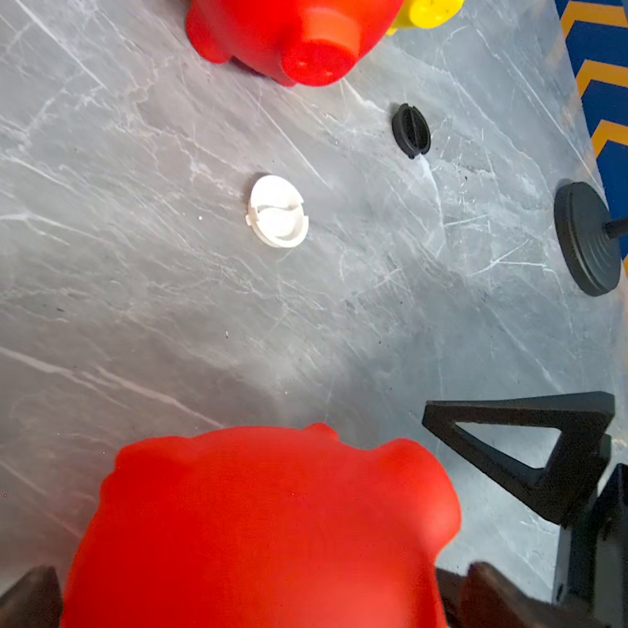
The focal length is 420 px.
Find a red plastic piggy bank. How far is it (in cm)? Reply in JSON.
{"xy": [300, 30], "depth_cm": 17.1}
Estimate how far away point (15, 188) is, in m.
0.16
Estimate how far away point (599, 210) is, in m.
0.45
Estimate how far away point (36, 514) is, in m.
0.14
